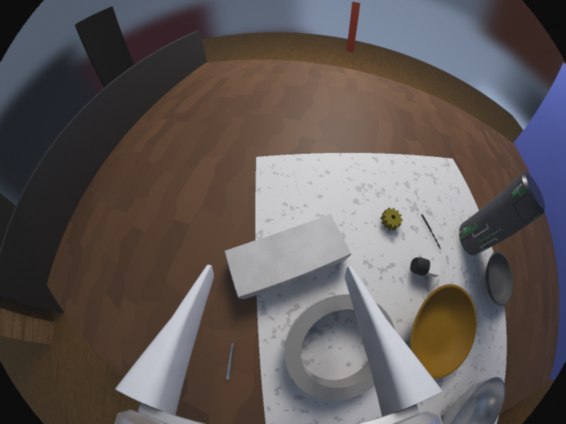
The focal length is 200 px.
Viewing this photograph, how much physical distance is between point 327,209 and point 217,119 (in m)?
0.258

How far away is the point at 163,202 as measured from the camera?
242 mm

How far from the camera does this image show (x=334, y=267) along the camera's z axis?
0.648 ft

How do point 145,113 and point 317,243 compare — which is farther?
point 145,113

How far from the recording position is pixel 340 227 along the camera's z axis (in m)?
0.219

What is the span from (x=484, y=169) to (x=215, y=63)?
2.646 feet

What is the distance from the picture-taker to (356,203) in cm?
23.3

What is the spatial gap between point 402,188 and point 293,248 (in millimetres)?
181

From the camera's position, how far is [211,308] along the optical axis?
0.590 feet

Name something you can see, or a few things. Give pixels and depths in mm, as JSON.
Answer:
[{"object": "plug", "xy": [424, 267], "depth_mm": 171}, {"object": "gear", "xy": [391, 219], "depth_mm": 209}, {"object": "can", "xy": [497, 215], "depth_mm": 131}, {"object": "box", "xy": [286, 257], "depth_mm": 180}, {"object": "bowl", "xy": [444, 330], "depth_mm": 147}]

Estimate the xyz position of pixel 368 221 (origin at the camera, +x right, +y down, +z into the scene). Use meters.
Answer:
(0.101, 0.011, 0.221)

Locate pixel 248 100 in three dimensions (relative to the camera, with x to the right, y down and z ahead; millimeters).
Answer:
(-69, -225, 353)

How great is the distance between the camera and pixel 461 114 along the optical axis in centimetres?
37.0

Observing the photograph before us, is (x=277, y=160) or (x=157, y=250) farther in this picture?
(x=277, y=160)

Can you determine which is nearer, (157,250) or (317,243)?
(317,243)

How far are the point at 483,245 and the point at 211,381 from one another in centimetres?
35.5

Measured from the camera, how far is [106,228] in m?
0.225

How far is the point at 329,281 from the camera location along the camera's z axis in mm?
191
